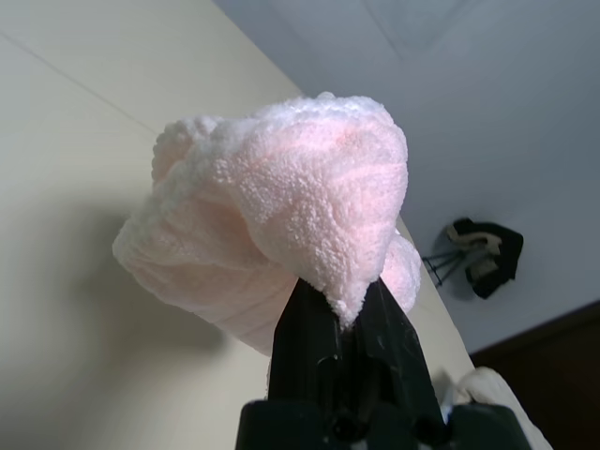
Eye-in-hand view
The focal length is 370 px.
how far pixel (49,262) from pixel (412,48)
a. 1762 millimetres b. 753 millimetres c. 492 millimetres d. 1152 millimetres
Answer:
d.
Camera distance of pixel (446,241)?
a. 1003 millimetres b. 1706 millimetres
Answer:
b.
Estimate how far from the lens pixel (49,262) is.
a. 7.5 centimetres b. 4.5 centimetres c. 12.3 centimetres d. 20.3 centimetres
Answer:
d.
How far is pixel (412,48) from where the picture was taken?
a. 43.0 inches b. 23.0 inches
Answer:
a.
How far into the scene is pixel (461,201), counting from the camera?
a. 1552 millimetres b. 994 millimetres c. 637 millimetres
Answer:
a.
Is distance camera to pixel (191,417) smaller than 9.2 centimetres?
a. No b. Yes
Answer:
a.
